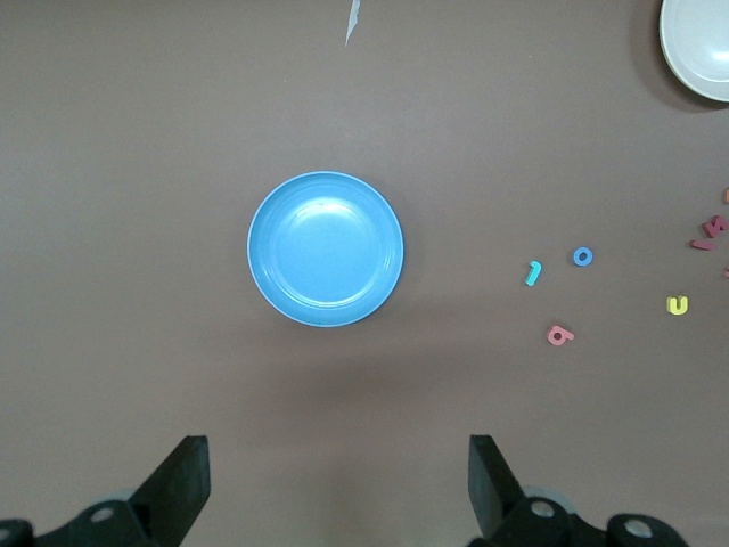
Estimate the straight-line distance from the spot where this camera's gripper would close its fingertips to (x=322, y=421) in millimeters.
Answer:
479

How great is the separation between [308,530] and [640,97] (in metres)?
0.746

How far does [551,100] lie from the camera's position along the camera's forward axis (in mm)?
553

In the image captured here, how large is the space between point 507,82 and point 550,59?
0.195 ft

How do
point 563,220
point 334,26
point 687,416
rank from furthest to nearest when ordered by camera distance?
1. point 687,416
2. point 563,220
3. point 334,26

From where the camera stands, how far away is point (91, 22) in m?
0.540

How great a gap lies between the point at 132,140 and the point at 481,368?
1.804ft

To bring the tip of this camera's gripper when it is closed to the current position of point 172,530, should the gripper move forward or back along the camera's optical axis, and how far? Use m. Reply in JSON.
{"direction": "back", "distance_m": 0.041}

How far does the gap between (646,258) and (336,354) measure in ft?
1.428

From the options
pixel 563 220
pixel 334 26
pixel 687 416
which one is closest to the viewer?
pixel 334 26

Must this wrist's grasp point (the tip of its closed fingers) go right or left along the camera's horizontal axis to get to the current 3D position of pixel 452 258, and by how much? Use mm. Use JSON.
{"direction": "right", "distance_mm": 122}

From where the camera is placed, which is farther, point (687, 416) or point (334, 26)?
point (687, 416)

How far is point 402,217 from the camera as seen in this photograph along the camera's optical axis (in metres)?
0.577

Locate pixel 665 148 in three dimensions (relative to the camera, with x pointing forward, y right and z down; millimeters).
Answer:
(562, 383, -167)

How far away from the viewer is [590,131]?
55.9 cm

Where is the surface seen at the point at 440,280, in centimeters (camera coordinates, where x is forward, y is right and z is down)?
(59.0, 9.6, 0.3)

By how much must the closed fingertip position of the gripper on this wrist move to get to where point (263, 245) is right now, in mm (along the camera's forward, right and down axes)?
(408, -125, -105)

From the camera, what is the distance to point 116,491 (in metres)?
0.638

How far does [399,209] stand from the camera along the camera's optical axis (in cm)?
57.5

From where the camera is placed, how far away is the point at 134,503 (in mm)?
114

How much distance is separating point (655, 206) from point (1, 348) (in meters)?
0.904

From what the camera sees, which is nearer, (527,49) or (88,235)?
(527,49)

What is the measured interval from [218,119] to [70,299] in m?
0.317

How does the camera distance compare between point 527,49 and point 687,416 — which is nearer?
point 527,49

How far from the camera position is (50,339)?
0.603m

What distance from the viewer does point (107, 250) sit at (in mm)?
584

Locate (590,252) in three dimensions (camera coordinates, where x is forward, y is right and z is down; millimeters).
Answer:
(581, 294, -35)
